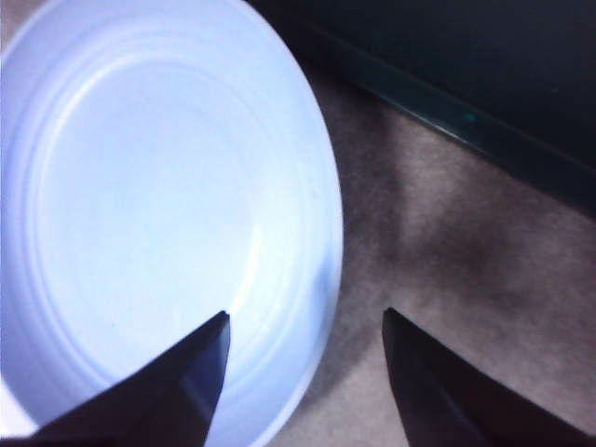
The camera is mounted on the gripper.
Comparing the point at [206, 104] and the point at [532, 306], the smaller distance from the camera belongs to the point at [532, 306].
Going straight from the point at [206, 104] to the point at [534, 182] covers 4.8 inches.
Between the point at [534, 182] and the point at [306, 29], the one that lies farther from the camera is the point at [306, 29].
Relative to the camera, the point at [530, 358] sits at a depth of 5.0 inches.
From the lens, the point at [417, 290] is about 5.5 inches away.
The image puts the point at [263, 22] at a depth of 5.3 inches.
